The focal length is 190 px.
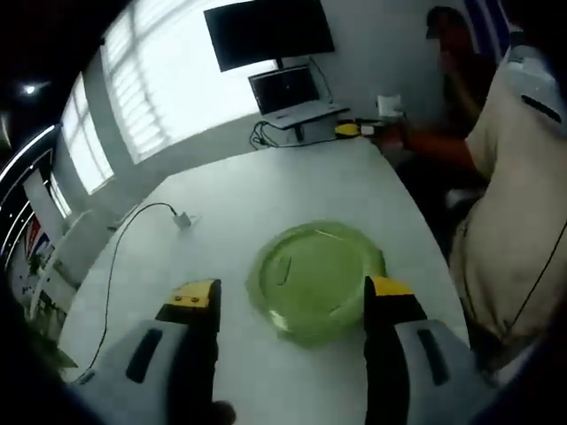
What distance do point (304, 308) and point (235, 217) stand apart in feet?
1.131

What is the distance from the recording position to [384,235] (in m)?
0.306

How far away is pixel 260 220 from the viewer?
17.14 inches

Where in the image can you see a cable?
(182, 219)

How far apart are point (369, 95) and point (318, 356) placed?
1.214 meters

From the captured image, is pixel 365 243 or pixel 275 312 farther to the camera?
pixel 365 243

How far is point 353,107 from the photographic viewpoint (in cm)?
98.4

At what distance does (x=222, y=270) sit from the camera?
1.099 ft

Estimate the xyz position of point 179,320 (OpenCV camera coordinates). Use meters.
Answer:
(-0.053, 0.056, 0.065)

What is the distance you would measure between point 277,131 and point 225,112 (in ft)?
1.427

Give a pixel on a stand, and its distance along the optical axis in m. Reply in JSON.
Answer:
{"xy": [299, 133], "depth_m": 1.046}

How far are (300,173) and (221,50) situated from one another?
65.8cm

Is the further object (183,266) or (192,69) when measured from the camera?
(192,69)

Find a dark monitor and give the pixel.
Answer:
(266, 31)

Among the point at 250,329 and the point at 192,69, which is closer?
the point at 250,329

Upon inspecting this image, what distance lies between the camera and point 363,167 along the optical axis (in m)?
0.513

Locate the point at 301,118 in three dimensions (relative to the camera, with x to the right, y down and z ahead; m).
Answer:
(0.053, -0.363, 0.742)

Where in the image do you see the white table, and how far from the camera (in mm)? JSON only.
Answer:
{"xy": [266, 195], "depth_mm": 525}

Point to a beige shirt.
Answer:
(518,204)

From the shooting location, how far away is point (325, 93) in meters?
0.953

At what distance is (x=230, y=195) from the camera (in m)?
0.580

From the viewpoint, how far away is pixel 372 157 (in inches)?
21.80
